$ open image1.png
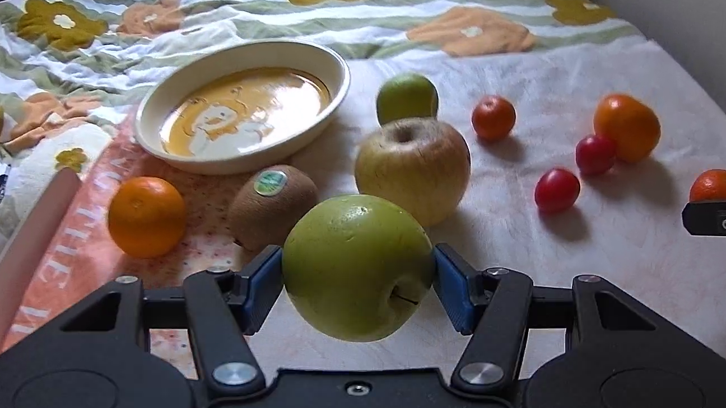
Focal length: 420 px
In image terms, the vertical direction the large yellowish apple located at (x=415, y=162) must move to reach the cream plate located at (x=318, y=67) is up.
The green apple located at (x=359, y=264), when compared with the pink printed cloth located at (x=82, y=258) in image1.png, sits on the right.
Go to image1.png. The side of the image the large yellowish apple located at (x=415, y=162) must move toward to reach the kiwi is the left.
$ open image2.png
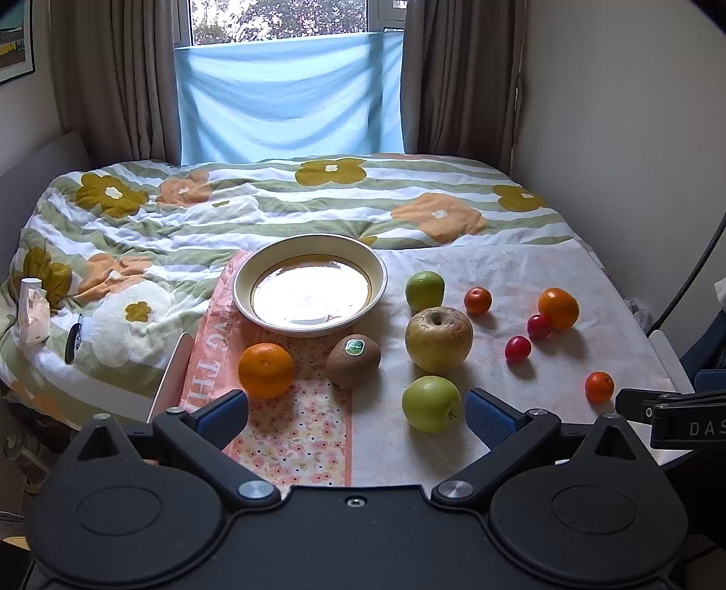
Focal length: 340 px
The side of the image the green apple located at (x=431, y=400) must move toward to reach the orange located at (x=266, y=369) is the left.
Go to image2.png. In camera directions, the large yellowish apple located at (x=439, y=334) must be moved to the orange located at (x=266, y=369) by 16.9 cm left, 3.3 cm down and 0.8 cm back.
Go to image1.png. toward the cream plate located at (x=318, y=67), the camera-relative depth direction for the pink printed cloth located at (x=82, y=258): farther
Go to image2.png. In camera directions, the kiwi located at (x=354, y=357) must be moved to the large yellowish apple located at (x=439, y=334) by 8.4 cm right, 2.3 cm up and 1.2 cm back.
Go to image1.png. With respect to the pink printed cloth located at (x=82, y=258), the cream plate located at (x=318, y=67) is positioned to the right in the frame.
